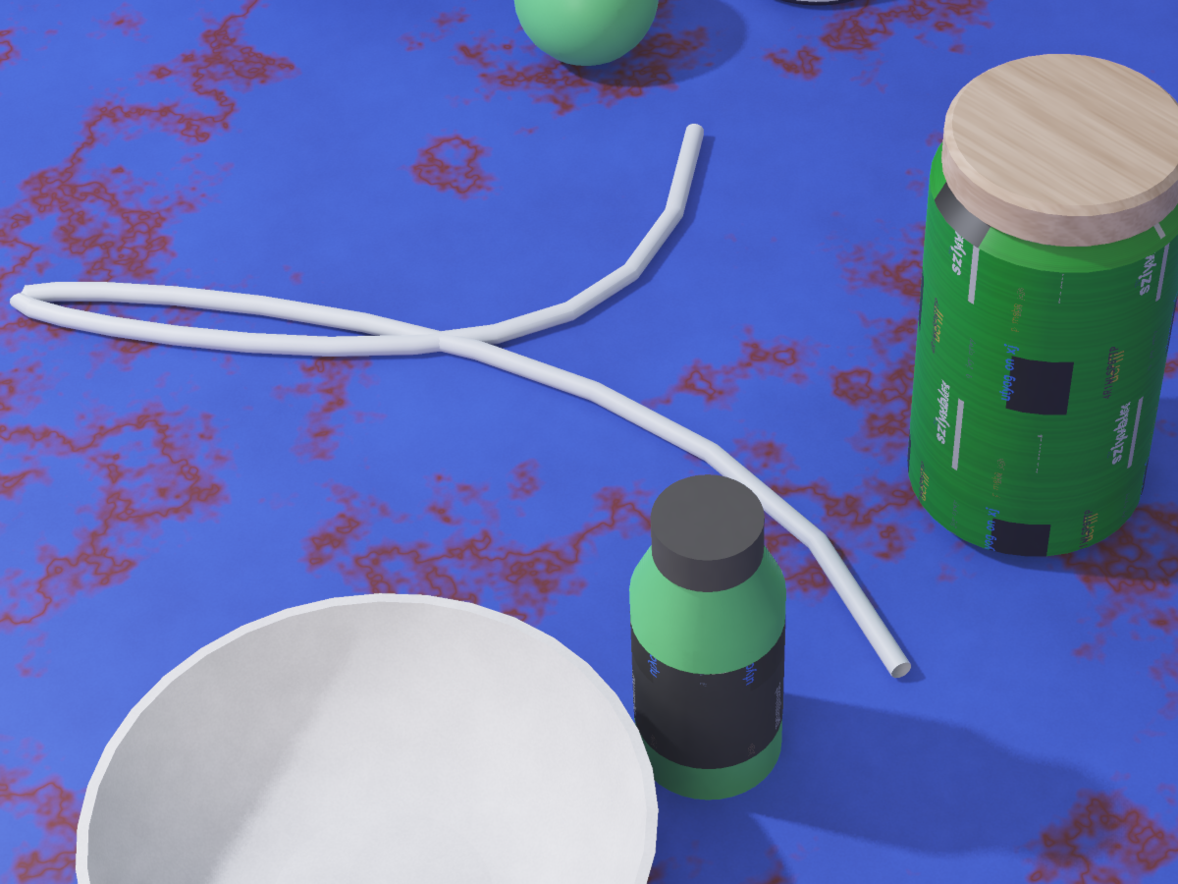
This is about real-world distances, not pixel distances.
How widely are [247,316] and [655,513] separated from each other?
0.245 m

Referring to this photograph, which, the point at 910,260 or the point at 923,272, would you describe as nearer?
the point at 923,272

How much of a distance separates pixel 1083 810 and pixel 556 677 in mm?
154

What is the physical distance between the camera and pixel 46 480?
33.26 inches

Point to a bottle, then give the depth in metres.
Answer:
(708, 640), 0.701 metres

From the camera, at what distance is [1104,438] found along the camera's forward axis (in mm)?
767

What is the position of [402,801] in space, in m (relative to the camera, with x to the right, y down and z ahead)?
(-0.053, 0.102, 0.750)

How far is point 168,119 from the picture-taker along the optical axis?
0.964 meters

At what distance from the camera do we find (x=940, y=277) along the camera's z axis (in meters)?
0.746

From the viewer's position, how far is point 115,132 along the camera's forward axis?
37.82 inches

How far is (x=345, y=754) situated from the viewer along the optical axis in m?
0.755

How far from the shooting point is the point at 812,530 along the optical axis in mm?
810

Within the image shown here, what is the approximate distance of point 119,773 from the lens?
71.6cm

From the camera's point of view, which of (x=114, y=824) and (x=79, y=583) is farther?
(x=79, y=583)

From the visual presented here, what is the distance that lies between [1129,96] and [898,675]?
0.181 metres

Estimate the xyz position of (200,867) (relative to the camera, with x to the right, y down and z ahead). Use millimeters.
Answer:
(-107, 118, 729)

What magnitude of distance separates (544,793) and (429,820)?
0.034 metres

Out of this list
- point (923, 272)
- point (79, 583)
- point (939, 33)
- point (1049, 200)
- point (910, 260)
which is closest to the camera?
point (1049, 200)
